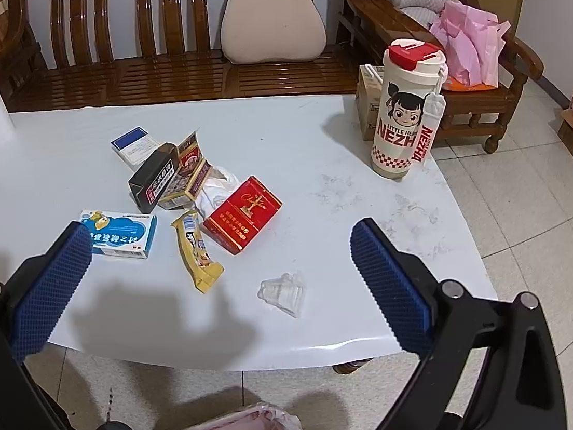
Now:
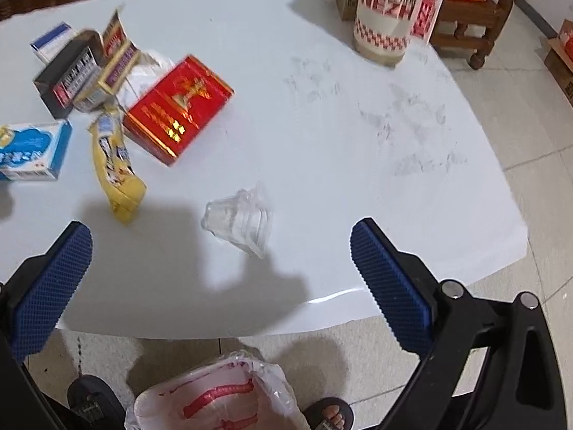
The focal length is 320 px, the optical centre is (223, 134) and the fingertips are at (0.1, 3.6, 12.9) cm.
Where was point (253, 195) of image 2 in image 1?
[295, 278]
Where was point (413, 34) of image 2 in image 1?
[414, 158]
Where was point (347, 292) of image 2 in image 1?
[356, 340]
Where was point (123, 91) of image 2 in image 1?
[199, 197]
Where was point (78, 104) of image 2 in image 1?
[162, 203]
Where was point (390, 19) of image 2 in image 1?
[398, 147]
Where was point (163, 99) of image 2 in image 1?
[234, 209]
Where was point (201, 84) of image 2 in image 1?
[259, 198]
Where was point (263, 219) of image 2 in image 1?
[299, 293]
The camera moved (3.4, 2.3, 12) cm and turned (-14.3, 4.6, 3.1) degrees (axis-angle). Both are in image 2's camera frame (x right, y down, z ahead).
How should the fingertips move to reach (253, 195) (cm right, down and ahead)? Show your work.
Same point in image 1: (295, 278)
Lens distortion: too large to triangulate
Estimated depth ≈ 24.5 cm
Right of the camera = (x - centre x) * depth / focal length = (253 - 223) * 24.5 / 320 = 2.3 cm
Down from the camera = (y - centre y) * depth / focal length = (195 - 134) * 24.5 / 320 = 4.7 cm
From the fingertips = (right, down, depth) - fingertips = (2.3, 4.7, 24.5) - (0.1, 3.6, 12.9) = (2.2, 1.1, 11.6) cm
Between the fingers? no
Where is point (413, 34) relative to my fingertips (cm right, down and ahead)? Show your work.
Same point in image 1: (414, 158)
Lens distortion: too large to triangulate
Estimated depth ≈ 26.0 cm
Right of the camera ≈ 18.5 cm
Down from the camera ≈ -9.8 cm
From the fingertips = (right, down, depth) - fingertips = (18.5, -9.8, 26.0) - (0.1, 3.6, 12.9) = (18.4, -13.4, 13.1) cm
Between the fingers? no
